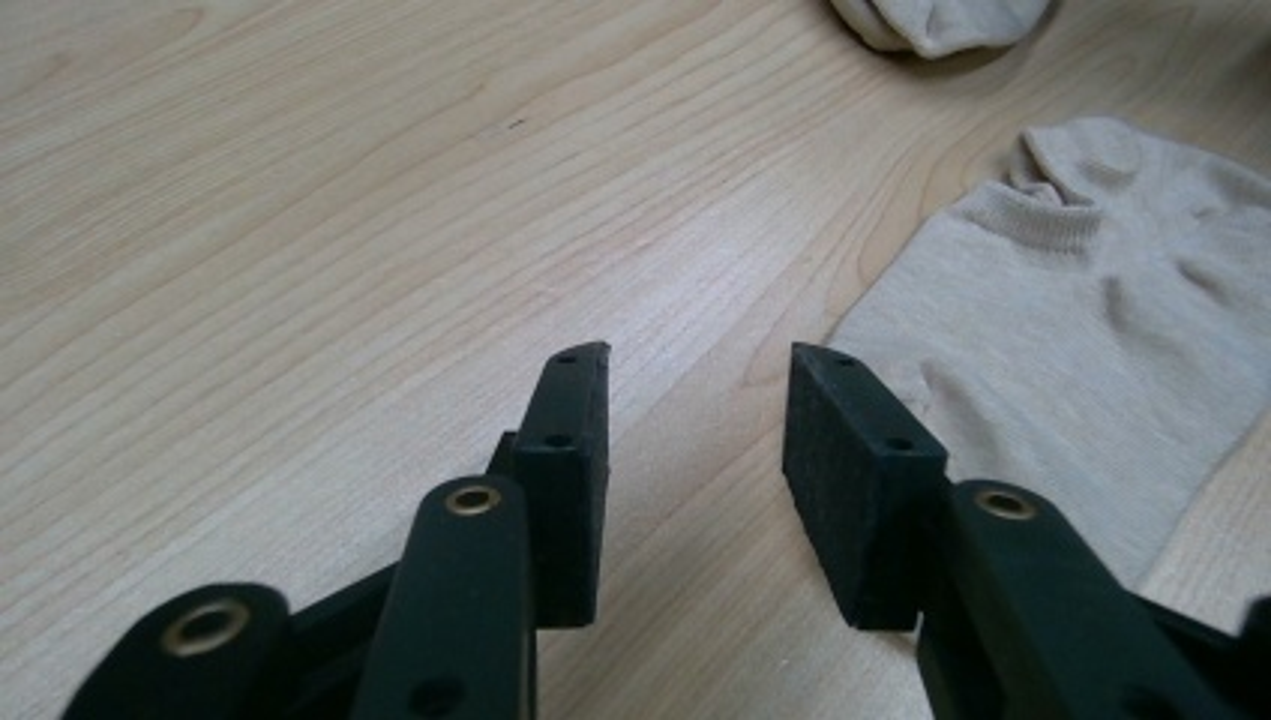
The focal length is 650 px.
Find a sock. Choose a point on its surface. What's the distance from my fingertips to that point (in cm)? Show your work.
Where the fingertips would meet: pixel (691, 403), depth ≈ 11.4 cm
Sock: pixel (933, 28), depth ≈ 21.2 cm
Ahead = object depth - fingertip depth = 21.2 - 11.4 = 9.8 cm
Right of the fingertips ≈ 8.8 cm
Down from the fingertips ≈ -11.6 cm
Straight-line distance = sqrt(ahead^2 + right^2 + down^2) = sqrt(9.8^2 + 8.8^2 + (-11.6)^2) = 17.6 cm
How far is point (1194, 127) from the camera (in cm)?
21.3
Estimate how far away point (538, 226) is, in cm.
17.9
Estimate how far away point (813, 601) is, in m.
0.132
